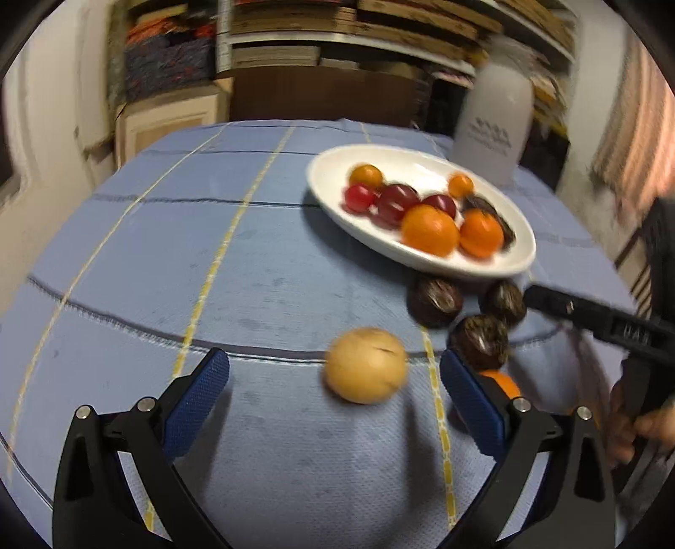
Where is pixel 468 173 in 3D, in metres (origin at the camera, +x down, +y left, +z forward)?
(-0.151, -0.194, 0.317)

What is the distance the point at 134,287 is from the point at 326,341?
0.528 ft

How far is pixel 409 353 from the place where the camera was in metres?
0.157

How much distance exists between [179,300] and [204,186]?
0.603 ft

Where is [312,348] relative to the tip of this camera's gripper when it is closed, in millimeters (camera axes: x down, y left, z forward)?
(8, 13, 23)

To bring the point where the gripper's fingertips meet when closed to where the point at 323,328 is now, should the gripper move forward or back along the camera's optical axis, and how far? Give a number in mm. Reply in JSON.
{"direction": "forward", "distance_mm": 34}

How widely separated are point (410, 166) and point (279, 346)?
30.8 centimetres

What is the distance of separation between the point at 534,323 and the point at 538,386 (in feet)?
0.214

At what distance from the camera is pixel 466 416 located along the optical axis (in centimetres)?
7.8

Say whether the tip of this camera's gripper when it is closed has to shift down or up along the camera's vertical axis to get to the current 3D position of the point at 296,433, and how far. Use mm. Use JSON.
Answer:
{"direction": "down", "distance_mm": 46}

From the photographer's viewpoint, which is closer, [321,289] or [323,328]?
[323,328]

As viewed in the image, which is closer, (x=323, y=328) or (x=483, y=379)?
(x=483, y=379)

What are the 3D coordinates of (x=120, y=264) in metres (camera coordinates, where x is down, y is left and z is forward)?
(-0.013, 0.198, 0.180)

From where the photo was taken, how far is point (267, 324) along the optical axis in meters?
0.162

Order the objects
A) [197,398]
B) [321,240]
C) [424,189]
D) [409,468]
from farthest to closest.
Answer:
[424,189], [321,240], [409,468], [197,398]

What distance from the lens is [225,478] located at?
92 millimetres

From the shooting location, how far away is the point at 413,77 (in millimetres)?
905

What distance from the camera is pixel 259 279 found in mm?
187

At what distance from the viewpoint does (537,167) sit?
1181mm

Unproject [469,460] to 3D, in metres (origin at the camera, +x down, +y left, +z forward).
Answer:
(0.105, -0.078, 0.107)

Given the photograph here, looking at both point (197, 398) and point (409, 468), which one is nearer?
point (197, 398)

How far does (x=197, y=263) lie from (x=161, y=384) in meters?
0.105

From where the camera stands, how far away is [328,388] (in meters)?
0.137

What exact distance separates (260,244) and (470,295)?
184 millimetres

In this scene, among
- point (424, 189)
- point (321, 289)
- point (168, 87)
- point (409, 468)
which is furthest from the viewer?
point (168, 87)

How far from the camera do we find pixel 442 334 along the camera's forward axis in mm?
169

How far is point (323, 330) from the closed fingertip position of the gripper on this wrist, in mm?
33
